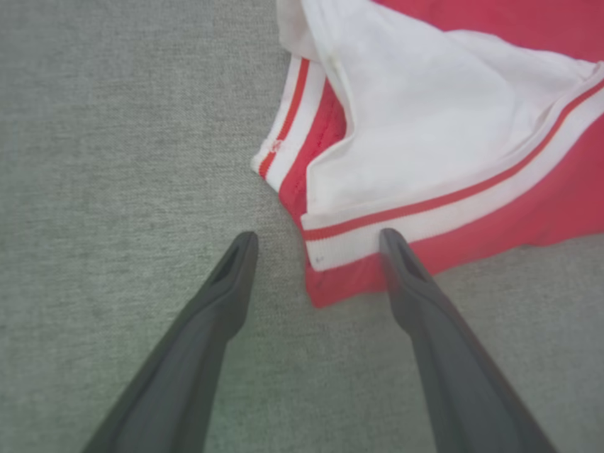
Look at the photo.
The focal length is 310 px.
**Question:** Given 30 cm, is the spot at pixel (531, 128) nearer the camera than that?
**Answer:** Yes.

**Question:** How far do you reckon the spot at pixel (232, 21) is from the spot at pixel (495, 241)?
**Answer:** ~15.5 cm.

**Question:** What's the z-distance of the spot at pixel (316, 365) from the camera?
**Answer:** ~11.4 cm.

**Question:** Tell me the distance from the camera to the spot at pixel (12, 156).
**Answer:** ~12.6 cm.

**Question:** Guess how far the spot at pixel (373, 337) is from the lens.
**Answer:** ~11.6 cm.

